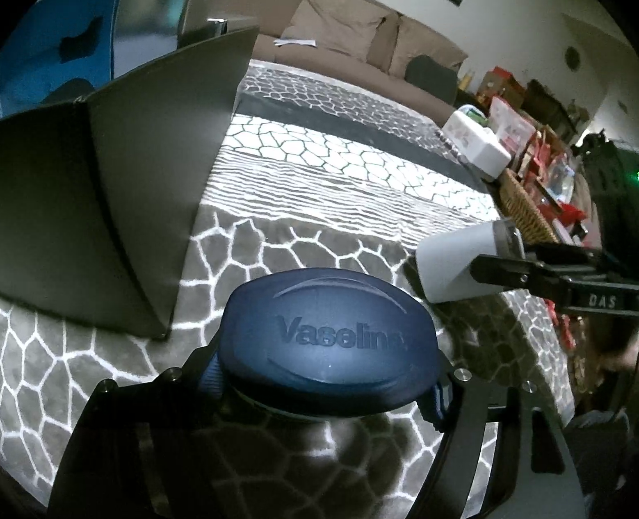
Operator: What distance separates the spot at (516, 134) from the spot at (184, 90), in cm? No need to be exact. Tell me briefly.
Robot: The real-world distance between the spot at (516, 134) and the spot at (184, 90) is approximately 66 cm.
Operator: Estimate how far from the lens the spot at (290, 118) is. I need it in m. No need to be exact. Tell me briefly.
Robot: From the viewpoint of this photo, the spot at (290, 118) is 0.31 m away.
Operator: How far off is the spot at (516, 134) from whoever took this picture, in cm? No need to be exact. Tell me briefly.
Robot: The camera sees the spot at (516, 134) at a depth of 41 cm.
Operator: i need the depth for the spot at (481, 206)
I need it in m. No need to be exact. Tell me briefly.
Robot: Along the camera's viewing axis, the spot at (481, 206) is 0.37 m out.
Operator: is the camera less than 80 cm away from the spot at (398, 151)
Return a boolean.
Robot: true
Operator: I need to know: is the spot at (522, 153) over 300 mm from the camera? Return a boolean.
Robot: true
